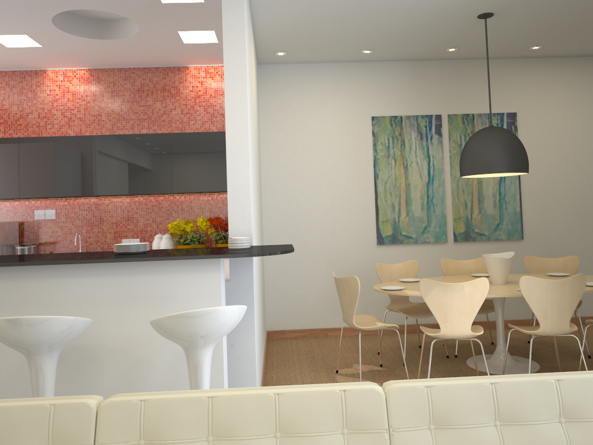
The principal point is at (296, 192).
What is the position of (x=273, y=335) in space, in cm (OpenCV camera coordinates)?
(-26, 163, 586)

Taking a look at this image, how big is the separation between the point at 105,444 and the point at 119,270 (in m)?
1.52

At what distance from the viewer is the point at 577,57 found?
6.16 meters

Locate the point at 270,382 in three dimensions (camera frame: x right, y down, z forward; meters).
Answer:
(-0.22, 1.62, 4.37)

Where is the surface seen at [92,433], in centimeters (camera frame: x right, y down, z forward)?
(-54, 64, 136)

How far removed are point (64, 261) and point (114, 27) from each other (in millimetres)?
3151

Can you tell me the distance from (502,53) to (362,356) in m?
3.78

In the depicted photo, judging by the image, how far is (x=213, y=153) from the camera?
559 centimetres

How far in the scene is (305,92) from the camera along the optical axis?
602 cm

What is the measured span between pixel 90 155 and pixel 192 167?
111 centimetres

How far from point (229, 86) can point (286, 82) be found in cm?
261

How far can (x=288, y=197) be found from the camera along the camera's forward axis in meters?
5.95

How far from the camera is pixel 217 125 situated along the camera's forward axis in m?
5.96

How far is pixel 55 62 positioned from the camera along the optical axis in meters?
5.71

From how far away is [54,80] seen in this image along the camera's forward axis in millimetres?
5914

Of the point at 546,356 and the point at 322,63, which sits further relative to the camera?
the point at 322,63

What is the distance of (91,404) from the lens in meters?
1.38

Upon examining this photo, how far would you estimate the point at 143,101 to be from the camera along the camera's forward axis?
5942mm

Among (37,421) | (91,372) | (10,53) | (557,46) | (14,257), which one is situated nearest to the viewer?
(37,421)

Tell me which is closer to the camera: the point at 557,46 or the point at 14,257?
the point at 14,257

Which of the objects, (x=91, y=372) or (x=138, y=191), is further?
(x=138, y=191)

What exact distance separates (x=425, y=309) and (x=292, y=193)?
1.96 metres

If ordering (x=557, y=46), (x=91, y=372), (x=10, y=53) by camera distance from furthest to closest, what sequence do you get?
(x=557, y=46) → (x=10, y=53) → (x=91, y=372)
